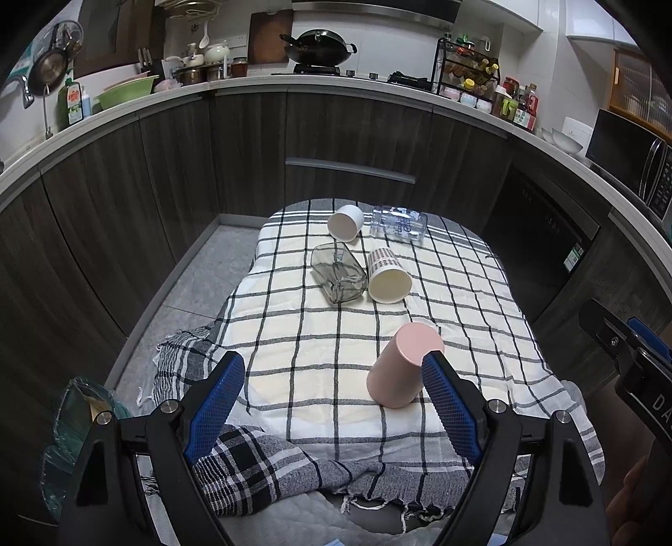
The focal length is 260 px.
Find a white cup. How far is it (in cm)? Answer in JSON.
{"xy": [344, 224], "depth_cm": 53.0}
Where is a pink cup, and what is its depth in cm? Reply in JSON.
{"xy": [395, 376], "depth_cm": 26.7}
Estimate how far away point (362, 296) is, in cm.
45.0
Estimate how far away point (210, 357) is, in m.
0.30
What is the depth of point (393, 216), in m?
0.54
